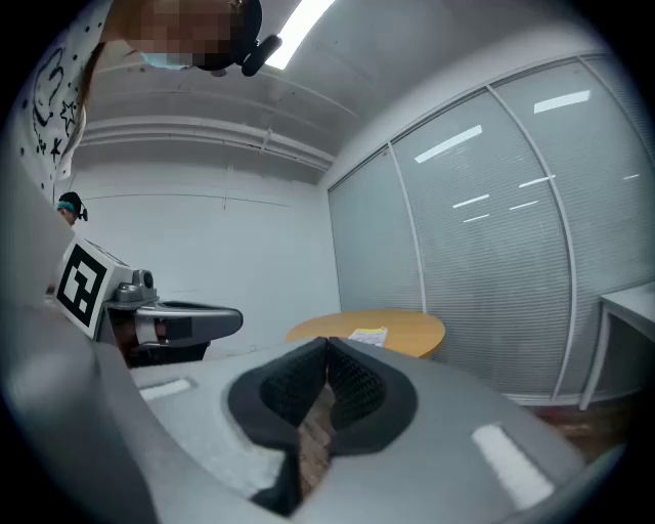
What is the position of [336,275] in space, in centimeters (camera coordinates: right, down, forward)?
(10.4, 21.2, 208.7)

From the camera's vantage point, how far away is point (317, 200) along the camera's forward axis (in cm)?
240.6

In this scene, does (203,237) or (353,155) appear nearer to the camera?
(203,237)

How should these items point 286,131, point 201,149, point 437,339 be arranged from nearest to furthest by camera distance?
point 437,339 → point 201,149 → point 286,131

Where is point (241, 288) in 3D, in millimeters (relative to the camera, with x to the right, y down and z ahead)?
(-988, 314, 1593)

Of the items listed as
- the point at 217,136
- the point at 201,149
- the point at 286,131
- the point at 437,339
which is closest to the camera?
the point at 437,339

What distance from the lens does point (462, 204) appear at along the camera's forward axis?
902 millimetres

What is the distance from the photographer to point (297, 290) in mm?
1926

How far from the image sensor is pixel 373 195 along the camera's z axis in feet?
5.21

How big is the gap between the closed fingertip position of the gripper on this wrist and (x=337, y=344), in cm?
1.6

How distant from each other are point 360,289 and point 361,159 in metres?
1.55

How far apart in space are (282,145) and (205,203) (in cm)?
123.8

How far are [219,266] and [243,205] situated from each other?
0.83 metres

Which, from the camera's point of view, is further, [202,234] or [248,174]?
[248,174]

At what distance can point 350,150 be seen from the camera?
6.012 ft

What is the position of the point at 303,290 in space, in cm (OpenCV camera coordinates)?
(-32.7, 38.9, 196.8)

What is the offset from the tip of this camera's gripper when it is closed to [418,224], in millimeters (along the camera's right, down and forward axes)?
(777, -360, 1096)

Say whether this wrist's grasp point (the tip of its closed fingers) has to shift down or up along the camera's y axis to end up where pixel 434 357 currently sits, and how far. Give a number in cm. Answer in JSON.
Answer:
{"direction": "down", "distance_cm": 77.5}

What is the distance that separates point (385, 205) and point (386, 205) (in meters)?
0.01

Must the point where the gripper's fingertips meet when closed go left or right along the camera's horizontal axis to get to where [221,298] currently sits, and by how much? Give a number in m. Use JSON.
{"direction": "left", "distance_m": 1.159}

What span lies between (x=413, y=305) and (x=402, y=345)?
0.75 meters

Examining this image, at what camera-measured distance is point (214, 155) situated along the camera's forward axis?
1.64 m

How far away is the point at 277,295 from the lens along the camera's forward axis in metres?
1.79

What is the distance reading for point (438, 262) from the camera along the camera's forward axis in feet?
3.51

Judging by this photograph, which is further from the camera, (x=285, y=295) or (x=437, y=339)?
(x=285, y=295)

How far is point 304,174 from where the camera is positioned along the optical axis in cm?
240.1

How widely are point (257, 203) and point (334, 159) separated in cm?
129.6
